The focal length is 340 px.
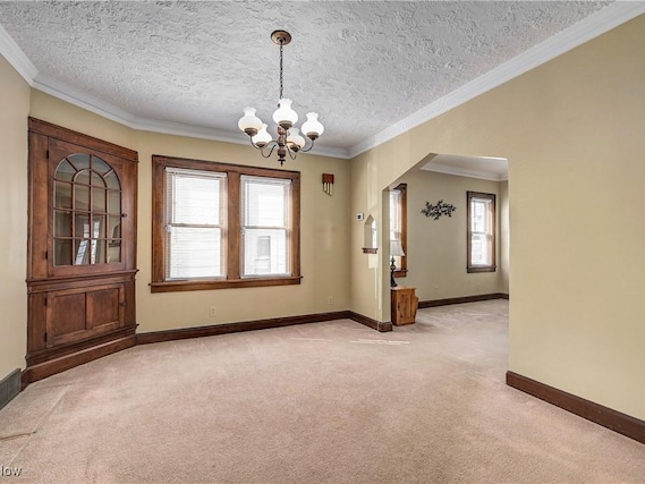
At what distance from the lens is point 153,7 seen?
7.29 ft

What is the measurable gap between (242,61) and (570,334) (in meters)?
3.43

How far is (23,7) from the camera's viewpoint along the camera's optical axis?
2.23 m

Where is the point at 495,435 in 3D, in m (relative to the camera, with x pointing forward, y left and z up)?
(2.22, -1.13, -1.27)

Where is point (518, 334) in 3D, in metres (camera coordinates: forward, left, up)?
(2.96, -1.71, -0.81)

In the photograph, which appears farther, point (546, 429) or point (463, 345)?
point (463, 345)

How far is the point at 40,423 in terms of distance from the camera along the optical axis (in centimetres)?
236

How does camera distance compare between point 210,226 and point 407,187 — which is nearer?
point 210,226

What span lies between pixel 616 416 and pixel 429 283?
4.44m

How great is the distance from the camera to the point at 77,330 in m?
3.50

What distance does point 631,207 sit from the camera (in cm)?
222

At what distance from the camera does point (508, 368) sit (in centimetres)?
310

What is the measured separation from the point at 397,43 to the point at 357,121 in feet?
5.56

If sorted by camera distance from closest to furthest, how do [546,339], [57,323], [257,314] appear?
1. [546,339]
2. [57,323]
3. [257,314]

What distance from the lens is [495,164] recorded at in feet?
21.4

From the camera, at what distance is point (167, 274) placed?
4439 millimetres

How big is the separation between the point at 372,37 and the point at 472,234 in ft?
18.6

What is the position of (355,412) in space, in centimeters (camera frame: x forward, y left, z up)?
(254, -25, -127)

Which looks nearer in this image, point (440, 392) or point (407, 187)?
point (440, 392)

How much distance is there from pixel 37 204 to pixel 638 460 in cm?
489

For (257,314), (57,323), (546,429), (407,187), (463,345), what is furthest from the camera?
(407,187)

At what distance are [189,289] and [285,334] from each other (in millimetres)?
1423

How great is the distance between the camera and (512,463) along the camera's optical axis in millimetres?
1949
